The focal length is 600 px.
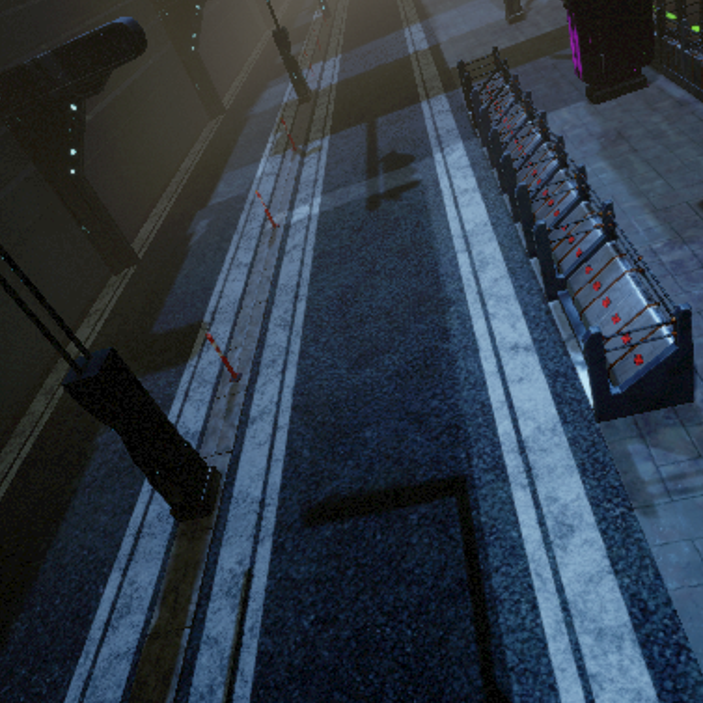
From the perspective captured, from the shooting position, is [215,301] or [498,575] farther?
[215,301]

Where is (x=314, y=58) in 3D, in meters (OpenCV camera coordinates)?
(-1.68, -13.11, 26.48)

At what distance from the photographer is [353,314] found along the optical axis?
9991 mm

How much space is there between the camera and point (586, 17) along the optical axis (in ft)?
38.3

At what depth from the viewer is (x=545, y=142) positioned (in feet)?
34.6

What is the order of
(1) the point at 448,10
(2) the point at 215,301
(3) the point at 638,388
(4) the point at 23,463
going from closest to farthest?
(3) the point at 638,388
(4) the point at 23,463
(2) the point at 215,301
(1) the point at 448,10

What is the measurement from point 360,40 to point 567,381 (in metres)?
23.6

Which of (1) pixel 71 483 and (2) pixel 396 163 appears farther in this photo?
(2) pixel 396 163

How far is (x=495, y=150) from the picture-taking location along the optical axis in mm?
10654

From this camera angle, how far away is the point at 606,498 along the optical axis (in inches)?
233

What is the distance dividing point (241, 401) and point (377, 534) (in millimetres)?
3549

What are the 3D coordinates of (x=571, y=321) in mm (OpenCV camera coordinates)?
(2852, -396, 7734)

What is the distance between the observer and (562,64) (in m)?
15.2

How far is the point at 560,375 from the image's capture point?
735 cm

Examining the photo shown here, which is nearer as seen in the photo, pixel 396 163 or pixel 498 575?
pixel 498 575

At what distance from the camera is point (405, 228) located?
1160cm

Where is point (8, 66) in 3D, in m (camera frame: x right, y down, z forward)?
(-7.83, -6.53, 13.53)

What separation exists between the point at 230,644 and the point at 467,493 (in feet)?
9.63

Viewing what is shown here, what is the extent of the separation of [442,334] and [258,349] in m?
3.32

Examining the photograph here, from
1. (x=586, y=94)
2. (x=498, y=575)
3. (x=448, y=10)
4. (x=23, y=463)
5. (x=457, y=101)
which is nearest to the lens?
(x=498, y=575)

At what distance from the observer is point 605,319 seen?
715 cm

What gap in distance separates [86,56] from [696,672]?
13.7 meters

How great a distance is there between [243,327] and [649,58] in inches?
389
